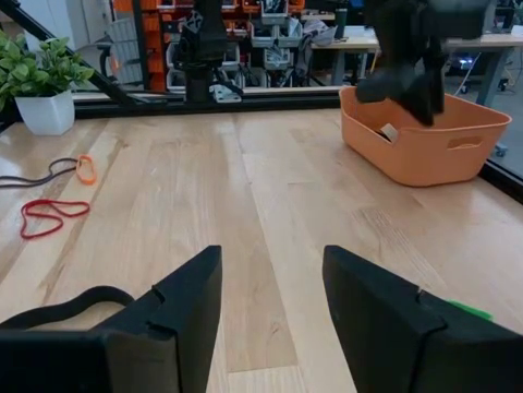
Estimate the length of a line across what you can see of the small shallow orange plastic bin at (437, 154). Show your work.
Physical size ≈ 18.9 cm
Edges: (342, 133), (494, 145)
Apparent size = √((494 − 342)² + (145 − 133)²) = 152 px
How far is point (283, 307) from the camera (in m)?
0.272
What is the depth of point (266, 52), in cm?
207.7
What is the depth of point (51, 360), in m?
0.036
